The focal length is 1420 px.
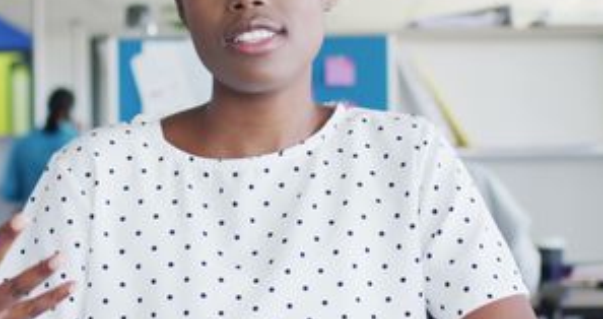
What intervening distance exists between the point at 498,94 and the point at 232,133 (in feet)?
10.9

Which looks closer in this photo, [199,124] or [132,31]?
[199,124]

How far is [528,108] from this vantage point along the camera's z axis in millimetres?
4734

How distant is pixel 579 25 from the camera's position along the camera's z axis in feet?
15.0

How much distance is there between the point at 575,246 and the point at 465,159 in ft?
1.59

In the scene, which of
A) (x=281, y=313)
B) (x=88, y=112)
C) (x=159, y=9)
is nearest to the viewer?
(x=281, y=313)

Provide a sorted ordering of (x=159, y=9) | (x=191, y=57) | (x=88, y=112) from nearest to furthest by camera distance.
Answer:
(x=191, y=57) → (x=159, y=9) → (x=88, y=112)

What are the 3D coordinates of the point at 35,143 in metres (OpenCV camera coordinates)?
(-1.59, -0.10, 8.47)

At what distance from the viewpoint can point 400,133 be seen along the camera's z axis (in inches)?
58.6

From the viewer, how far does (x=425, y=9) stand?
13.2 m

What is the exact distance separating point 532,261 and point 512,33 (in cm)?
120

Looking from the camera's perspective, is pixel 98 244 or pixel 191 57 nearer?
pixel 98 244

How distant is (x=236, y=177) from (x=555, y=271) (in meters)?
2.72

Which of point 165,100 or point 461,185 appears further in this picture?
point 165,100

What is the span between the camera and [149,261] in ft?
4.65

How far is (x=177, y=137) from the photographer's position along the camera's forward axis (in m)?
1.51

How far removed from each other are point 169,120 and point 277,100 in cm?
13

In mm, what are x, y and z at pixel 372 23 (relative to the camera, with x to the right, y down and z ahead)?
(711, -1363, 14218)

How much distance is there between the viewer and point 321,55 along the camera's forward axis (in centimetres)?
457

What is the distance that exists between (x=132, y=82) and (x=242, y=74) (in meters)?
3.20

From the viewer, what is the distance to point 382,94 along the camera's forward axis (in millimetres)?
4571

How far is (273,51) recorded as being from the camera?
1.43 meters

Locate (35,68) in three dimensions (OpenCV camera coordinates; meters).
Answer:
(-2.32, -0.80, 12.30)
